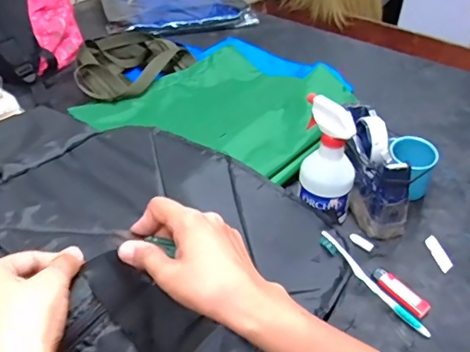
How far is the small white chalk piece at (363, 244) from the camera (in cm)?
67.3
